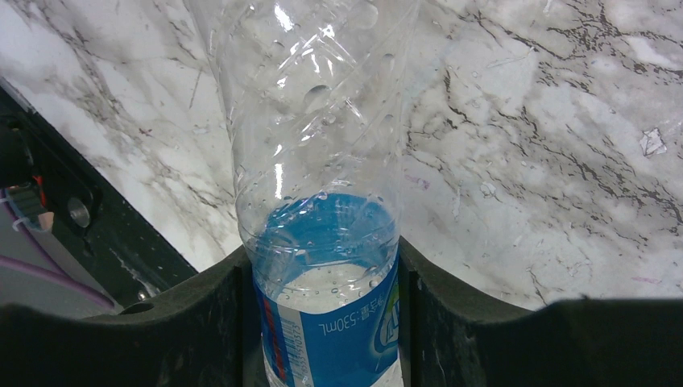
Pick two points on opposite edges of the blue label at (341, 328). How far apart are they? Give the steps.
Physical span ≈ 4.2 cm
Endpoints: (263, 340), (398, 320)
Span in pixels = √((398 - 263)² + (340 - 320)²) = 136 px
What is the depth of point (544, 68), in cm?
15.4
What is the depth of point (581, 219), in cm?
16.7
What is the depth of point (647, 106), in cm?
14.4
